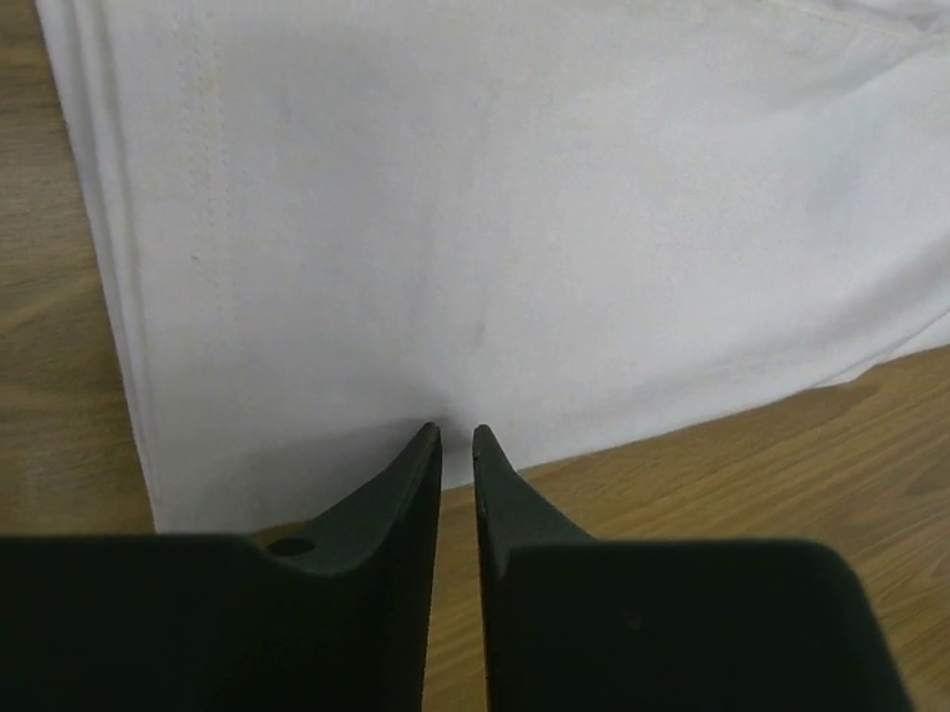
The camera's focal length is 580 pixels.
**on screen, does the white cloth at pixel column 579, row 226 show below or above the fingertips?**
above

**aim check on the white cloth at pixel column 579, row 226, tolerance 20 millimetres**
no

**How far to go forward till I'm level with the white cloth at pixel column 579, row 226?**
42 millimetres

